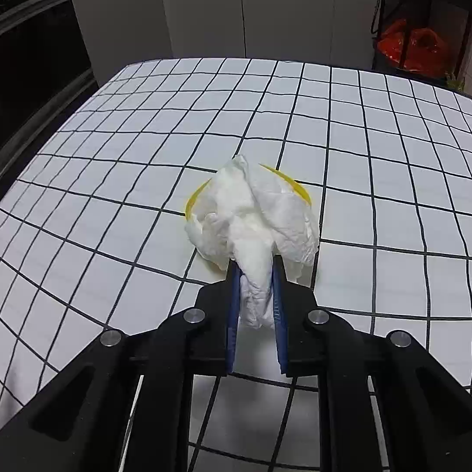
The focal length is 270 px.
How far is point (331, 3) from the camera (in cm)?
75.4
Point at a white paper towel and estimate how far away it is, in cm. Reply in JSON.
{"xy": [247, 215], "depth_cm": 12.2}
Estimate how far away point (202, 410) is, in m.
0.106
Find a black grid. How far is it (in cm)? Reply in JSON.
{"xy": [447, 241], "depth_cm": 16.0}
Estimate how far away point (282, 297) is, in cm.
8.9
